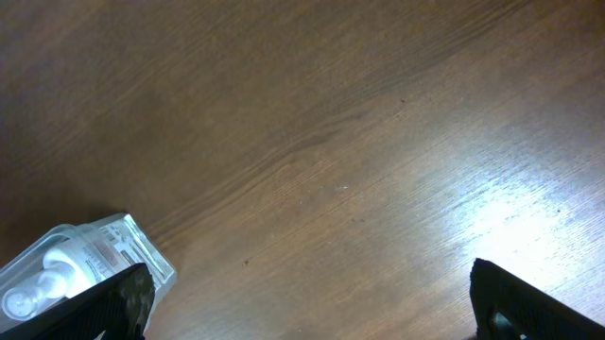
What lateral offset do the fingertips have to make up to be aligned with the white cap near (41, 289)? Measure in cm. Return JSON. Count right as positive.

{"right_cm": -23}

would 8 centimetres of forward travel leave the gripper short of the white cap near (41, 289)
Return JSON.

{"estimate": true}

